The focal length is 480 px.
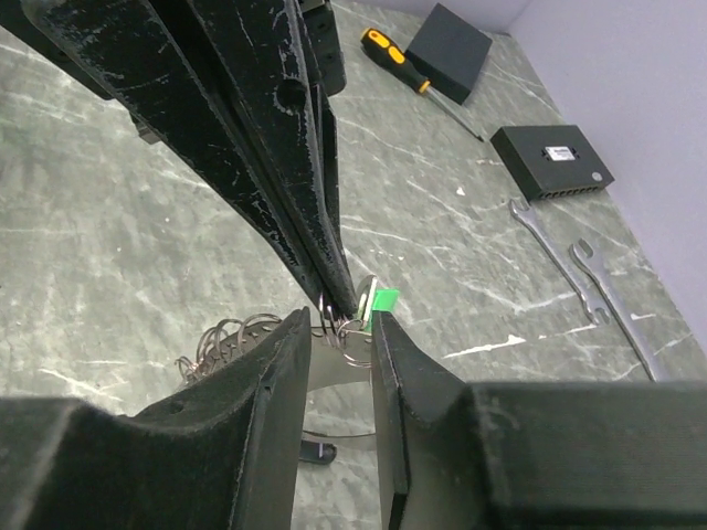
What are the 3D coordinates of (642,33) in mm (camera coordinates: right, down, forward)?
(381, -305, 619)

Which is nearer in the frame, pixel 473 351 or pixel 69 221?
pixel 69 221

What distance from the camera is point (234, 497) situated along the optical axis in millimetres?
62

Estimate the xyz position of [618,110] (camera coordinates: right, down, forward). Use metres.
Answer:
(0.368, -0.214, 0.655)

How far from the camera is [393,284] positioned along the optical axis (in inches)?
17.28

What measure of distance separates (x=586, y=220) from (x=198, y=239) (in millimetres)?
482

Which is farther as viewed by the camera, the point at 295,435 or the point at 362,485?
the point at 362,485

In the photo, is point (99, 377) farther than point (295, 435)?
Yes

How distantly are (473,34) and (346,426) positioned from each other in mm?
591

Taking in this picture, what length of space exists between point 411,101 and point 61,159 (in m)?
0.390

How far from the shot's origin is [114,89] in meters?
0.107

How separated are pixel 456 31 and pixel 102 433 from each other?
743 mm

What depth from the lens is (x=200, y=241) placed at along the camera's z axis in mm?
386

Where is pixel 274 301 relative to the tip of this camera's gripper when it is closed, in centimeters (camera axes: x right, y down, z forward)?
(-5.9, 1.2, 23.5)

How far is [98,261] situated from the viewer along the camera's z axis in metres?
0.346

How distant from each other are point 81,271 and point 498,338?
1.170ft

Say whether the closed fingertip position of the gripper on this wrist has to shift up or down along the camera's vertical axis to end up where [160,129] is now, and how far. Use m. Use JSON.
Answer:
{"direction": "up", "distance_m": 0.051}

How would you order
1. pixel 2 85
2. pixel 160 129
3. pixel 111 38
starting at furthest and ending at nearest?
pixel 2 85 > pixel 160 129 > pixel 111 38

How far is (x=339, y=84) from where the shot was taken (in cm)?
17.9

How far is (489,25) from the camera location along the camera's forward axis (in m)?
0.793

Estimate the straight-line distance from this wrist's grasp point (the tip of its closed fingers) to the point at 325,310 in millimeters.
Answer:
16

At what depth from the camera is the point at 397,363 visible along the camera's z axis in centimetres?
9.8

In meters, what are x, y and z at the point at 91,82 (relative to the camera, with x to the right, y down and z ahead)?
(-0.069, -0.048, 0.125)

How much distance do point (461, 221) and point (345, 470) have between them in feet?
0.949

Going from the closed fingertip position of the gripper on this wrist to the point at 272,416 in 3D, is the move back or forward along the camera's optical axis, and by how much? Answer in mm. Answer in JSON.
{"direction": "back", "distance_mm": 63}

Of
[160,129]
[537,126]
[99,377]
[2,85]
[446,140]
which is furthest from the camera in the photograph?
[537,126]

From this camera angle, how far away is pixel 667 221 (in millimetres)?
606
